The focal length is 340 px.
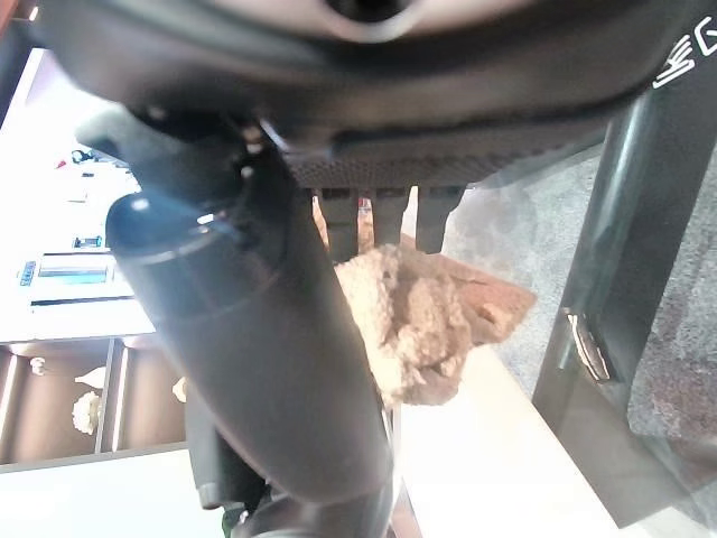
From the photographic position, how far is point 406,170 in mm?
74

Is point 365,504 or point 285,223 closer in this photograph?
point 285,223

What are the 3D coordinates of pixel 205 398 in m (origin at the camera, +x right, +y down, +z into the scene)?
(-0.032, 0.025, 0.070)

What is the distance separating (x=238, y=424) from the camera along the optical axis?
2.96 inches

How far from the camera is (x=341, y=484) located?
0.315 ft

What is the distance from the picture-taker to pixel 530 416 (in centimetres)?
31.7

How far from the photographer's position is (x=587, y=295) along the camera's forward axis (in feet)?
1.009

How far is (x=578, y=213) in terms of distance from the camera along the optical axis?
26.25 inches

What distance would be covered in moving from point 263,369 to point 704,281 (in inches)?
12.65

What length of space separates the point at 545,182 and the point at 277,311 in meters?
0.834

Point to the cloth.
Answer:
(421,325)

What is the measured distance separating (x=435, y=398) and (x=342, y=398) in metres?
0.034

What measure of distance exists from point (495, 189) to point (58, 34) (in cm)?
96.0

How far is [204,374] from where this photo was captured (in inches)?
2.59

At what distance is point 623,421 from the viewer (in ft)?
0.963

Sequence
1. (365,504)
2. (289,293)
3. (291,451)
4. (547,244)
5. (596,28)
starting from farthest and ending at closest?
(547,244) → (365,504) → (291,451) → (289,293) → (596,28)

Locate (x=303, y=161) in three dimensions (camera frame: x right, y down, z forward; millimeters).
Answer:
(-11, -25, 70)

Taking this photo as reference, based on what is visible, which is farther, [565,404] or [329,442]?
[565,404]
